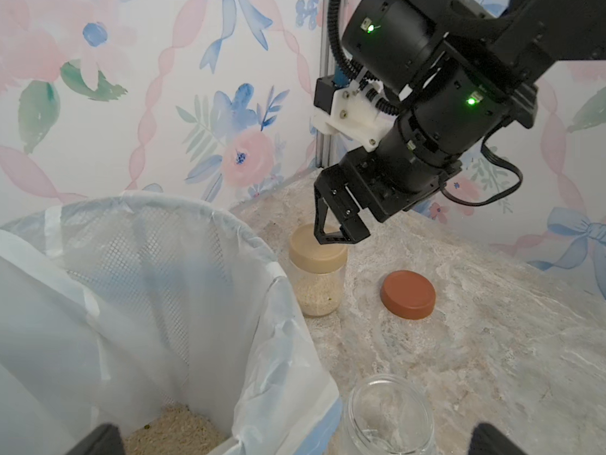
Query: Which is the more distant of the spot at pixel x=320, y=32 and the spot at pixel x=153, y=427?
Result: the spot at pixel x=320, y=32
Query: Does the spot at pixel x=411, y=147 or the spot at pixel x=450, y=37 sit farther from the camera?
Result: the spot at pixel x=411, y=147
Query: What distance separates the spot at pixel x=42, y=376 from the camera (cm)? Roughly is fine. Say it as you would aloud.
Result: twenty-six centimetres
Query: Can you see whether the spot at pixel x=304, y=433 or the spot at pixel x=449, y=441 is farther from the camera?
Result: the spot at pixel x=449, y=441
